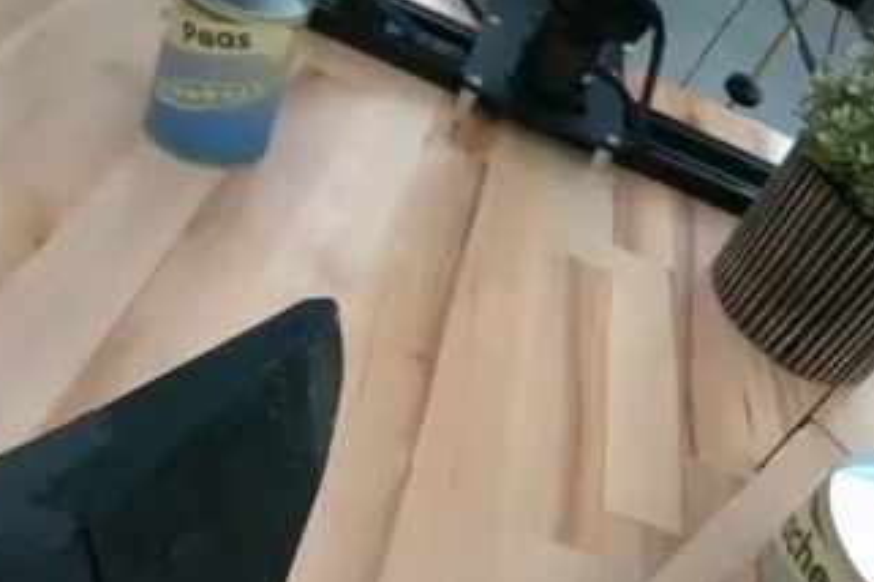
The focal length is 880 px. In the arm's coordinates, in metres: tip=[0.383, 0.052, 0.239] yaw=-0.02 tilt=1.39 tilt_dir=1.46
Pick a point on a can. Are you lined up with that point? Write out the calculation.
Can: pixel (238, 9)
Spot straight below the gripper: below the image
Gap right in the image ≈ -0.115 m
Gap up in the image ≈ 0.318 m
Image right, in the arm's axes = (cos(yaw), sin(yaw)) = (cos(-0.02), sin(-0.02)) = (1.000, -0.020)
Image up, in the arm's axes = (-sin(yaw), cos(yaw)) = (0.020, 1.000)
Move = gap right × image right + gap up × image up = -0.115 × (1.000, -0.020) + 0.318 × (0.020, 1.000) = (-0.109, 0.320) m
Goal = tip + move = (0.383, 0.052) + (-0.109, 0.320) = (0.274, 0.372) m
Length of the move = √((-0.109)² + 0.320²) = 0.338 m
Lined up (within 0.02 m)? 0.338 ≥ 0.02, so no
